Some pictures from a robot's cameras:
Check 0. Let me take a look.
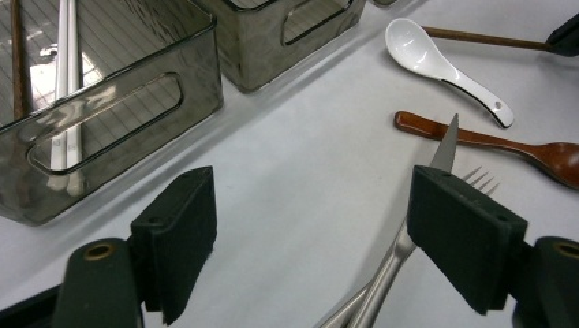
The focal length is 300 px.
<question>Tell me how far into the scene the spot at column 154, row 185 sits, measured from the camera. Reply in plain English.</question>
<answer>Looking through the camera, the spot at column 154, row 185 is about 200 mm away.</answer>
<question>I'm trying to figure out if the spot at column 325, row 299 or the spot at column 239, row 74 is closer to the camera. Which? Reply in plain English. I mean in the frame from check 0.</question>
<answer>Comparing the spot at column 325, row 299 with the spot at column 239, row 74, the nearer to the camera is the spot at column 325, row 299.</answer>
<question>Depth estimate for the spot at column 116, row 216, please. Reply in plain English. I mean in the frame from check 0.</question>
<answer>The spot at column 116, row 216 sits 188 mm from the camera.</answer>
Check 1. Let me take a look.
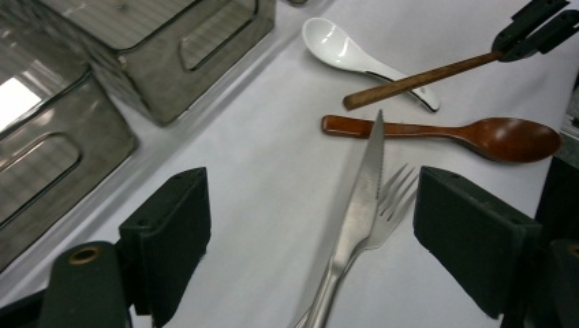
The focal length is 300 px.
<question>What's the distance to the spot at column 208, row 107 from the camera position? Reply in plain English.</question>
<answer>From the viewpoint of this photo, the spot at column 208, row 107 is 240 mm away.</answer>
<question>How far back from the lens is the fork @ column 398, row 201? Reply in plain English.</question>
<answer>From where the picture was taken, the fork @ column 398, row 201 is about 215 mm away.</answer>
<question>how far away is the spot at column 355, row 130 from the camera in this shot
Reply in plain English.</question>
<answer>From where the picture was taken, the spot at column 355, row 130 is about 232 mm away.</answer>
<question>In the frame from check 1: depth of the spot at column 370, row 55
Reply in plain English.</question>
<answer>The camera is separated from the spot at column 370, row 55 by 278 mm.</answer>
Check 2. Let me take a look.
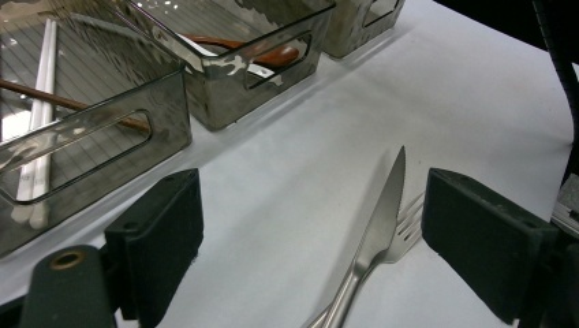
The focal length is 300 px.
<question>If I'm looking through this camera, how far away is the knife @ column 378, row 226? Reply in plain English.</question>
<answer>The depth of the knife @ column 378, row 226 is 216 mm.</answer>
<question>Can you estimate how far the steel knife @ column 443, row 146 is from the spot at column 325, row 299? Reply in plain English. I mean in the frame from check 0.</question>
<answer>Between the spot at column 325, row 299 and the steel knife @ column 443, row 146, the distance is 137 mm.</answer>
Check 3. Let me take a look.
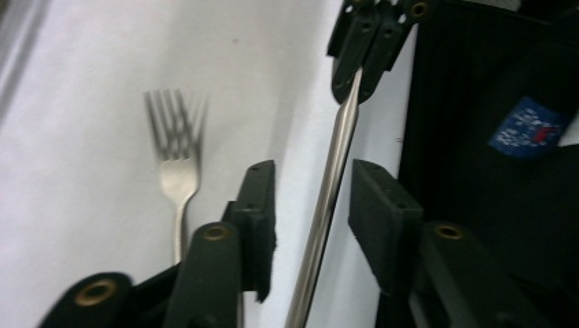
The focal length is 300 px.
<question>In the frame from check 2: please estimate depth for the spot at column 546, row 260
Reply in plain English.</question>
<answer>From where the picture was taken, the spot at column 546, row 260 is about 63 mm away.</answer>
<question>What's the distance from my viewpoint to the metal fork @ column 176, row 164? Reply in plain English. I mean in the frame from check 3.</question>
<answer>Seen from the camera, the metal fork @ column 176, row 164 lies at a depth of 177 mm.</answer>
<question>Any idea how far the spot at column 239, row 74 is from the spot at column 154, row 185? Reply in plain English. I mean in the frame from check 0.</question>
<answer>Going straight from the spot at column 239, row 74 to the spot at column 154, row 185 covers 101 mm.</answer>
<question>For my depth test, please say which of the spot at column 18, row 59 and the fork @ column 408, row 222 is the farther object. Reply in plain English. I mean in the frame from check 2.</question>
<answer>Of the spot at column 18, row 59 and the fork @ column 408, row 222, the more distant from the viewpoint is the spot at column 18, row 59.</answer>
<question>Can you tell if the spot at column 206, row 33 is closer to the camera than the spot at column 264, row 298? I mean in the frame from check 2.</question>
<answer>no</answer>
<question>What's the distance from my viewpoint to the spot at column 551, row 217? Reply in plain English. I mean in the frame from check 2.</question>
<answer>The range from the camera to the spot at column 551, row 217 is 268 mm.</answer>
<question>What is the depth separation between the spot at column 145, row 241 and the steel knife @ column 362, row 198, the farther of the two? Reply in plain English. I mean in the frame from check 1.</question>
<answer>The depth offset of the steel knife @ column 362, row 198 relative to the spot at column 145, row 241 is 135 mm.</answer>
